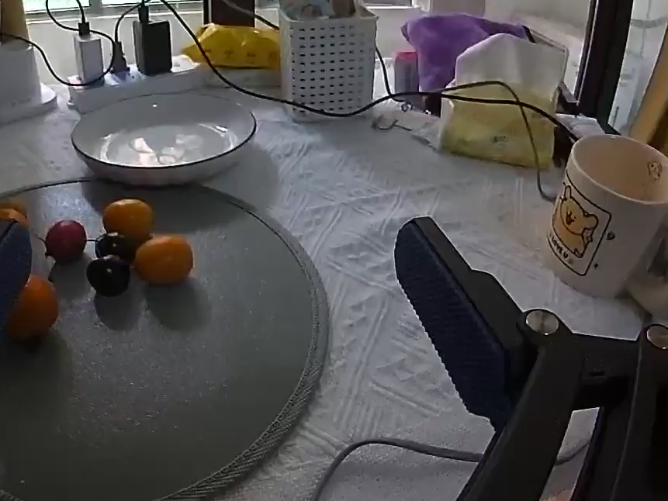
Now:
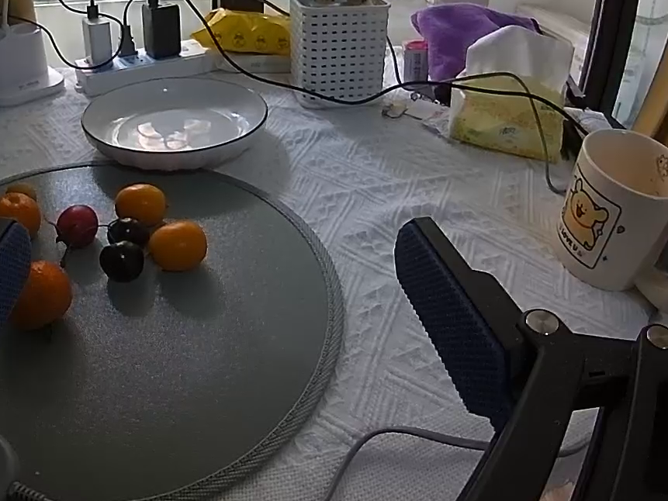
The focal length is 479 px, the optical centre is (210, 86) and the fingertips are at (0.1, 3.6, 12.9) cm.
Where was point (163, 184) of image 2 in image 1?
[151, 199]
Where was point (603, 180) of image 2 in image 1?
[593, 186]
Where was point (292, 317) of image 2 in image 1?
[277, 329]
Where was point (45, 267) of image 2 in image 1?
[32, 280]
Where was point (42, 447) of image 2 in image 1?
[27, 456]
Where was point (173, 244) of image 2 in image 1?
[159, 258]
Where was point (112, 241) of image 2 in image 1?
[99, 255]
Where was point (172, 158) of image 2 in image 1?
[161, 173]
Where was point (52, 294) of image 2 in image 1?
[38, 307]
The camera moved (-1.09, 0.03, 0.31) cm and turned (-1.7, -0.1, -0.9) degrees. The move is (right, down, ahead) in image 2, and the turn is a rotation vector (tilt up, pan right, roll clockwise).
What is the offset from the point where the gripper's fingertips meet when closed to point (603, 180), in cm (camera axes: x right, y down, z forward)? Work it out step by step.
In image 1: (593, 186)
Lens distortion: too large to triangulate
Estimated depth ~ 22.1 cm
Right of the camera ~ 24.7 cm
Down from the camera ~ 5.9 cm
From the fingertips = (right, down, depth) - fingertips = (24.7, 5.9, 22.1) - (0.1, 3.6, 12.9) = (24.6, 2.3, 9.2) cm
Between the fingers? no
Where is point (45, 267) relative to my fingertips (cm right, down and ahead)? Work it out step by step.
In image 1: (32, 280)
Lens distortion: too large to triangulate
Estimated depth ~ 24.6 cm
Right of the camera ~ -9.3 cm
Down from the camera ~ 10.3 cm
From the fingertips = (right, down, depth) - fingertips = (-9.3, 10.3, 24.6) - (0.1, 3.6, 12.9) = (-9.4, 6.7, 11.7) cm
Between the fingers? no
